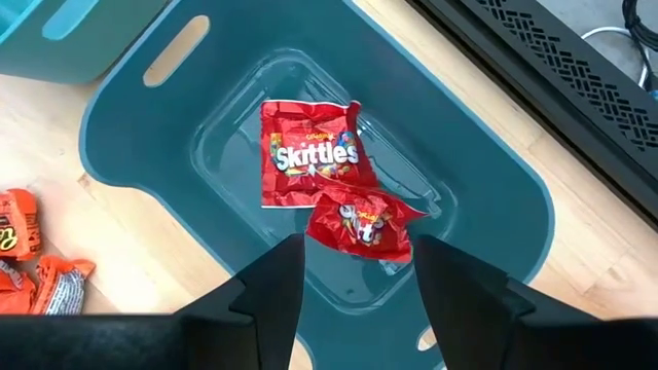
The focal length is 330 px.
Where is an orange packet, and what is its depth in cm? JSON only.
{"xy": [19, 222], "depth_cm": 22.9}
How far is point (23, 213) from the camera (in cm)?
23.0
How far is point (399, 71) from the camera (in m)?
0.158
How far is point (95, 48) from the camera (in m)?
0.208
